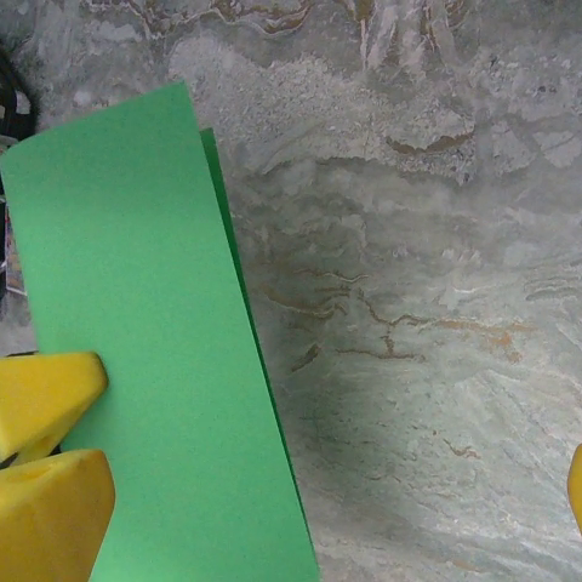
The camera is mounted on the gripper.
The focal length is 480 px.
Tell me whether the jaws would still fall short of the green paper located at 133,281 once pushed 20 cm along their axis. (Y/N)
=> N
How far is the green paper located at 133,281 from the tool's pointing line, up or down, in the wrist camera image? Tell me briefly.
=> 0.1 cm up.
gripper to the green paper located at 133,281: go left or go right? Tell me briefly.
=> Hmm, left.
